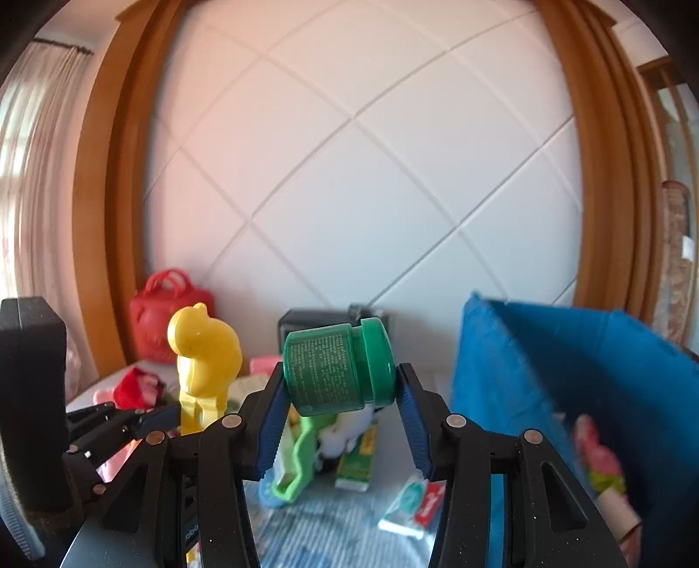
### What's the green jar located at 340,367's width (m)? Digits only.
0.046

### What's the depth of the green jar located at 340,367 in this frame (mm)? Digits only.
109

